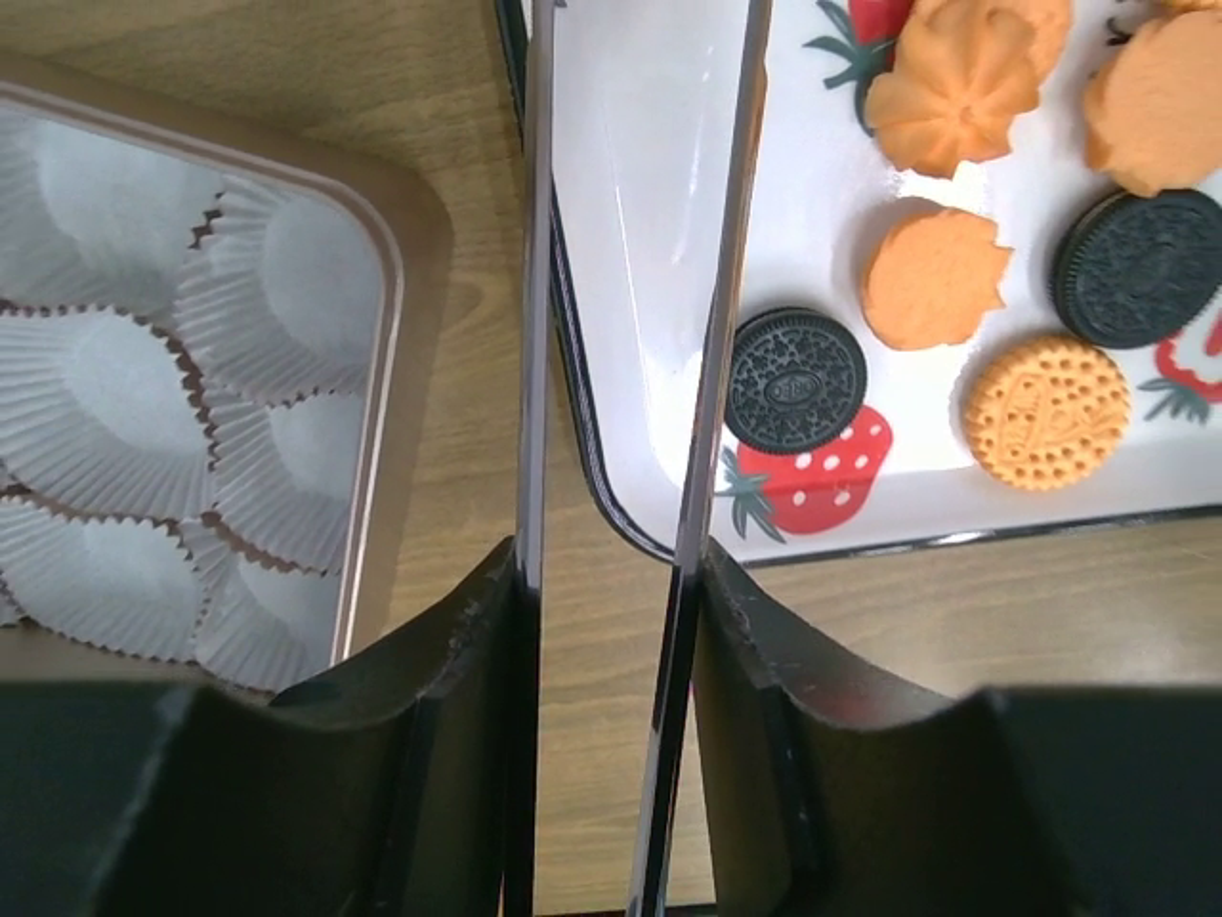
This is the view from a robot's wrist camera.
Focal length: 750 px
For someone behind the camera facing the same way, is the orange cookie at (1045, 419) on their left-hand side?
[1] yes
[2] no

[2] no

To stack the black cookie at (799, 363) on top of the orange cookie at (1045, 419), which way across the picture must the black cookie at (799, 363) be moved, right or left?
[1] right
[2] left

[1] right

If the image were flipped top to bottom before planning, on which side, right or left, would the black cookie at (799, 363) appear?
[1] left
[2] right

[2] right

